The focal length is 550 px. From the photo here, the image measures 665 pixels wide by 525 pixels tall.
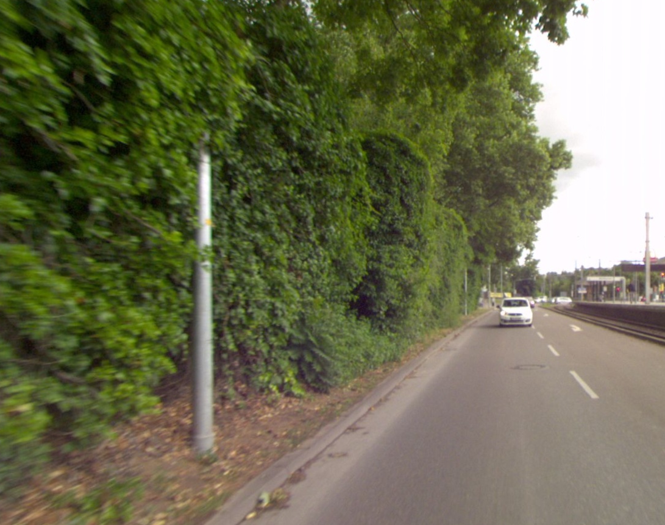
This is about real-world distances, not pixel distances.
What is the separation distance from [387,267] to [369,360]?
2.59 meters

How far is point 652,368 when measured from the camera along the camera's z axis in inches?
413

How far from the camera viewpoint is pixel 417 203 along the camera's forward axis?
1286cm

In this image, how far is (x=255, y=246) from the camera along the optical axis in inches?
264

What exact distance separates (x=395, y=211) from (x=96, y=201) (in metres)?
8.71

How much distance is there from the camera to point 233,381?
6.61m

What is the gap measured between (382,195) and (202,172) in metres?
7.39

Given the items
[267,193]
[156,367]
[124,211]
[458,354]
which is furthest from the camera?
[458,354]

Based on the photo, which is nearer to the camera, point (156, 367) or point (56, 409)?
point (56, 409)

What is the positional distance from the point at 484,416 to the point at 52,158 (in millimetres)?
5832

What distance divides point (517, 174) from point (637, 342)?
1425 centimetres

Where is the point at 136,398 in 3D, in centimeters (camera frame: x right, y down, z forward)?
(-131, 100, 459)

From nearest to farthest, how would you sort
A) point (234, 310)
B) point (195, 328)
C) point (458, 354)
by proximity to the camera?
point (195, 328)
point (234, 310)
point (458, 354)

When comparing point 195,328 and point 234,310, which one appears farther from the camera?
point 234,310

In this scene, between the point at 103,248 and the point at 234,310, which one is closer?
the point at 103,248

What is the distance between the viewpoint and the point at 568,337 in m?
19.1

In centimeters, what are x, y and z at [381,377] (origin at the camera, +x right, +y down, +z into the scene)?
(98, 213, 1042)

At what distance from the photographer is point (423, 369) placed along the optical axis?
12.6 metres

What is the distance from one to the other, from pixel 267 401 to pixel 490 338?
1489 centimetres

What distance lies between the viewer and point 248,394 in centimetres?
677

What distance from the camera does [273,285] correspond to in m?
7.11

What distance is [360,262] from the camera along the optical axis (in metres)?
10.7

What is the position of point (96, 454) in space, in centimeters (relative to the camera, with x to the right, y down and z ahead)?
(-143, 126, 415)
